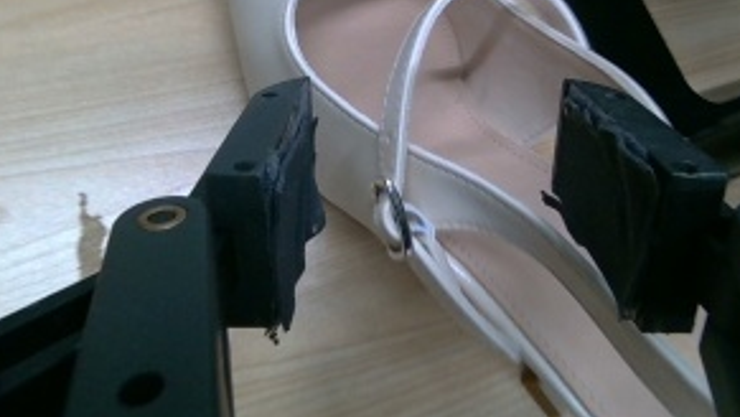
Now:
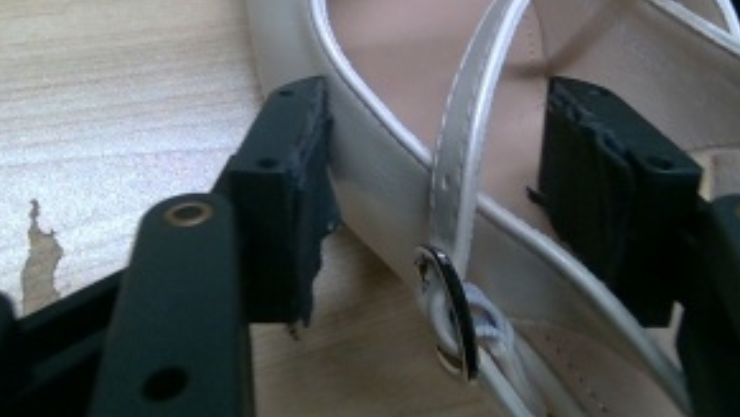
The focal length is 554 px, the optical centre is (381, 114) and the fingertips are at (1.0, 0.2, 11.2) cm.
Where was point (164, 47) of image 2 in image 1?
[172, 73]
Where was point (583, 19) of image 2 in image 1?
[483, 33]
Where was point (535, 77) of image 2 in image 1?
[454, 77]
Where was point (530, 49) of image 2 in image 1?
[450, 57]
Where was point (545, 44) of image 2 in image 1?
[461, 53]
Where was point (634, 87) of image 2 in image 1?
[521, 80]
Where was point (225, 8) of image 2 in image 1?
[217, 42]
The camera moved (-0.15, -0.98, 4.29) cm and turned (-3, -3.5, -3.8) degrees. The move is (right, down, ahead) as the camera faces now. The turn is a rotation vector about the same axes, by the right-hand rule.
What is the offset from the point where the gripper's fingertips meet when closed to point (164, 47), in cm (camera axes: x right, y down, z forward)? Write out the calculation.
In image 1: (172, 73)
Lens distortion: small
Corrected for the turn = (172, 73) rotated by (3, 3.5, 3.8) degrees = (213, 32)
Disparity in x = 213 - 164 = 49 px
Pixels from centre = 213 - 381 = -168 px
Depth = (focal length * move right - pixels from centre * move ahead) / disparity = (554 * (-0.15) - (-168) * 4.29) / 49 = (-83.1 - (-720.72)) / 49 = 637.62 / 49 = 13.0 cm
Right of the camera = (x - centre x) * depth / focal length = (164 - 381) * 13.0 / 554 = -5.1 cm
Down from the camera = (y - centre y) * depth / focal length = (47 - 114) * 13.0 / 554 = -1.6 cm
From the fingertips = (right, down, depth) - fingertips = (-5.1, -1.6, 13.0) - (1.0, 0.2, 11.2) = (-6.1, -1.8, 1.8) cm
Would closing now pinch that exact spot? no
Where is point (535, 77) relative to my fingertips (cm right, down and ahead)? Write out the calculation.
In image 1: (454, 77)
Lens distortion: small
Corrected for the turn = (454, 77) rotated by (3, 3.5, 3.8) degrees = (492, 53)
Disparity in x = 492 - 535 = -43 px
Pixels from centre = 492 - 381 = 111 px
Depth = (focal length * move right - pixels from centre * move ahead) / disparity = (554 * (-0.15) - 111 * 4.29) / (-43) = (-83.1 - 476.19) / (-43) = -559.29 / (-43) = 13.0 cm
Right of the camera = (x - centre x) * depth / focal length = (535 - 381) * 13.0 / 554 = 3.6 cm
Down from the camera = (y - centre y) * depth / focal length = (77 - 114) * 13.0 / 554 = -0.9 cm
From the fingertips = (right, down, depth) - fingertips = (3.6, -0.9, 13.0) - (1.0, 0.2, 11.2) = (2.6, -1.1, 1.8) cm
Would closing now pinch that exact spot? no
